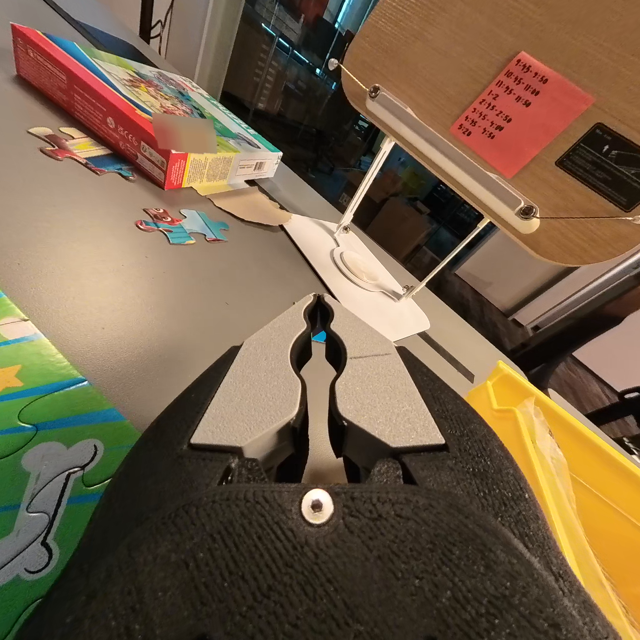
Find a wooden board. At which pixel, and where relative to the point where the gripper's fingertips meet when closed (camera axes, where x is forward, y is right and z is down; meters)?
[450,69], offset (0.108, 0.127, -0.230)

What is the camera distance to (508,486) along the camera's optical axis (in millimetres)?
57

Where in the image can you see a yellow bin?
(554,467)

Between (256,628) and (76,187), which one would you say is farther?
(76,187)

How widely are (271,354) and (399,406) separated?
4.5 centimetres

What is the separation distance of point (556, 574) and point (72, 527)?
14.5 centimetres

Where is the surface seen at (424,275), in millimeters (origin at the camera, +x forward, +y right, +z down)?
(2894, 1126, -480)

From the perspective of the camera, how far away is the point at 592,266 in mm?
3022

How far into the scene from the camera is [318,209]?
459 mm

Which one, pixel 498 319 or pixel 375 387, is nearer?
pixel 375 387

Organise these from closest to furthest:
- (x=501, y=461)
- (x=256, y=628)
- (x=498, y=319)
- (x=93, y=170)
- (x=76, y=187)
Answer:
1. (x=256, y=628)
2. (x=501, y=461)
3. (x=76, y=187)
4. (x=93, y=170)
5. (x=498, y=319)

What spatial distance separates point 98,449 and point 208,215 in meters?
0.230

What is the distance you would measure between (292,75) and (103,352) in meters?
4.373

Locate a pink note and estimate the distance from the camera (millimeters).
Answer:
(519, 114), 242 millimeters

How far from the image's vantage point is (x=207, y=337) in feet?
0.599

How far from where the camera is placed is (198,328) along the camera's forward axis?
0.602 feet

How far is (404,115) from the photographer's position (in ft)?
0.853

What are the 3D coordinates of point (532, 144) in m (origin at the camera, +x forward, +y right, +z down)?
(0.240, 0.190, -0.157)

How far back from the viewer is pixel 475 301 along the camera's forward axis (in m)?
3.302

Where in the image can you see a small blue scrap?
(320,336)

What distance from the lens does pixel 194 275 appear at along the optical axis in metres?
0.213
